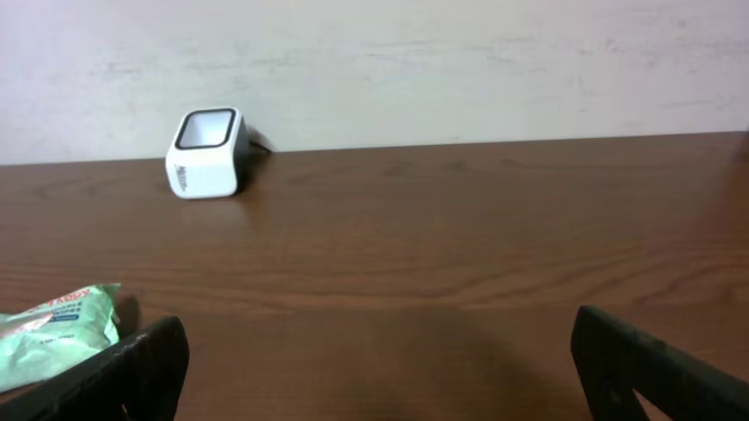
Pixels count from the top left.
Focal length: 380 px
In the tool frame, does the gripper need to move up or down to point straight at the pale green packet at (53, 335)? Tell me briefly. Move the gripper down.
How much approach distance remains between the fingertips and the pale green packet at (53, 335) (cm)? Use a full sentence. Counting only the direction the gripper points, the pale green packet at (53, 335) is ahead of the jaw tips by 13.7 cm.
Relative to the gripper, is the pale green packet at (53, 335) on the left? yes
